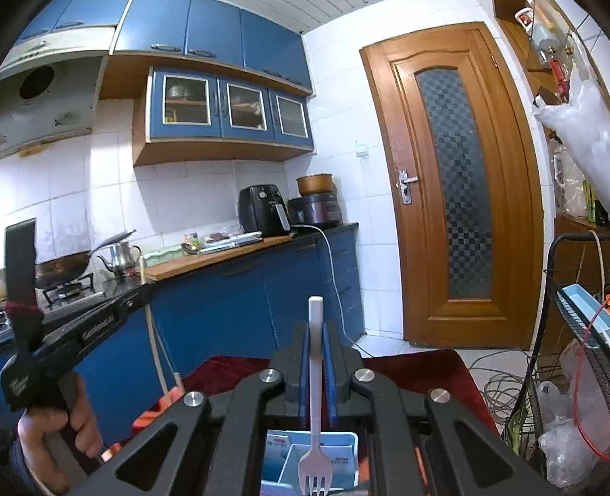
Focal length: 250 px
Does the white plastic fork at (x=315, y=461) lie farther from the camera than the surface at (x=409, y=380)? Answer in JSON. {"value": false}
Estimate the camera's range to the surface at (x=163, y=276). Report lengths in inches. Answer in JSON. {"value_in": 25.0}
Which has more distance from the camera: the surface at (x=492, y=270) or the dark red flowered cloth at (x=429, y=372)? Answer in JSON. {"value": "surface at (x=492, y=270)"}
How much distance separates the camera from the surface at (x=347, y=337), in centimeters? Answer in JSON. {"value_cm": 147.6}
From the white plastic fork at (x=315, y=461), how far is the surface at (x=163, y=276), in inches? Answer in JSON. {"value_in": 25.9}
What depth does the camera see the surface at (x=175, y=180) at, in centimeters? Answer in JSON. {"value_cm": 118.3}
